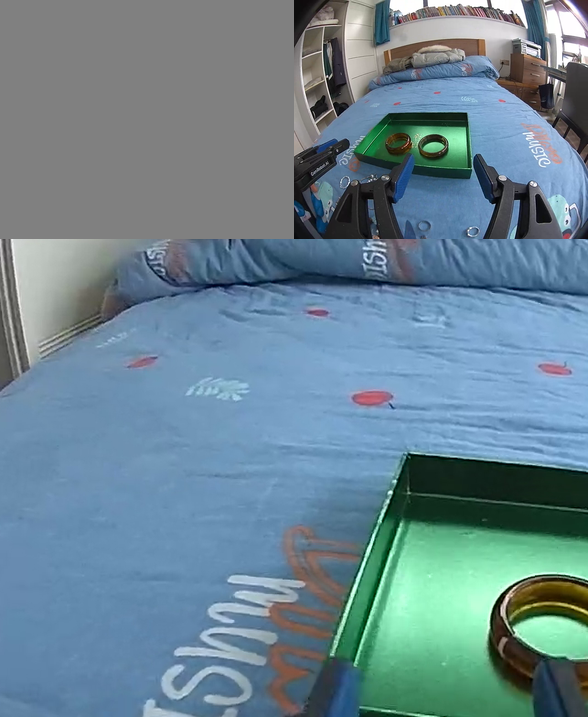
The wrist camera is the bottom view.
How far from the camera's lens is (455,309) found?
0.921 m

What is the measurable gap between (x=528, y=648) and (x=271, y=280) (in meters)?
1.142

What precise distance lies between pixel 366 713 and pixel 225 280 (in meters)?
1.193

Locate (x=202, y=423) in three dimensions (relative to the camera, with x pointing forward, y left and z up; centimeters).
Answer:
(56.0, 9.3, 5.4)

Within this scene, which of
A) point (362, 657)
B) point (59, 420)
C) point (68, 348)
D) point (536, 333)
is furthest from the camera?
point (68, 348)

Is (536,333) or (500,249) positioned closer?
(536,333)

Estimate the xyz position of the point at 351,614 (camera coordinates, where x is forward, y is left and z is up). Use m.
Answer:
(0.261, -0.026, -0.065)

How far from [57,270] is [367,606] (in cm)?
147.8

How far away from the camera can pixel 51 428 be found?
0.626 meters

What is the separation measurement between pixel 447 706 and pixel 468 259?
1.066 meters

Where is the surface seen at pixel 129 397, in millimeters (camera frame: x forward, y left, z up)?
(669, 206, 99)

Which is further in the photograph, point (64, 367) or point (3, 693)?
point (64, 367)

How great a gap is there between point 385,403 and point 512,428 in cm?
13.1

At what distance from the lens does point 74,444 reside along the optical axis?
571mm

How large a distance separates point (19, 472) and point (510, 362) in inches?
23.51

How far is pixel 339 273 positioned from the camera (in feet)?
3.898

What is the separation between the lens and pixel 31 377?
87.5 cm

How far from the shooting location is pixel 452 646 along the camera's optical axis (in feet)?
0.885

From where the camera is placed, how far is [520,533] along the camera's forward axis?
34.5 cm

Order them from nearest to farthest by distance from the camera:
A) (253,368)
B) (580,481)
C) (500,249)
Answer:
1. (580,481)
2. (253,368)
3. (500,249)

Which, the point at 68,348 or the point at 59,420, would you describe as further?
the point at 68,348

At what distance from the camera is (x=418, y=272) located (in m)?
1.123

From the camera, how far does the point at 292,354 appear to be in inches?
29.29
